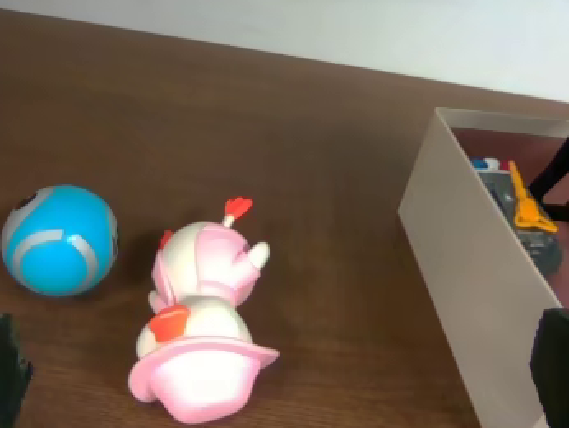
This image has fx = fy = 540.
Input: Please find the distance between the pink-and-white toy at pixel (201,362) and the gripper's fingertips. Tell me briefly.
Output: About 14.8 centimetres from the pink-and-white toy at pixel (201,362).
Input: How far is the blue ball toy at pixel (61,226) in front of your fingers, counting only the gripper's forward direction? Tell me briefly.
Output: Around 15.1 centimetres to go.
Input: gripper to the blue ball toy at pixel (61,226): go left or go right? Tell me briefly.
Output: Left, that's it.
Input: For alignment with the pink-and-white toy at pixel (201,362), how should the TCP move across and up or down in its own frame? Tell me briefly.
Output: Go 3.5 centimetres to the left and 10.9 centimetres down.
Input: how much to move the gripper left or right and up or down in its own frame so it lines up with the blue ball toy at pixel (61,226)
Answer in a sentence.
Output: Move the gripper 11.1 centimetres to the left and 7.8 centimetres down.
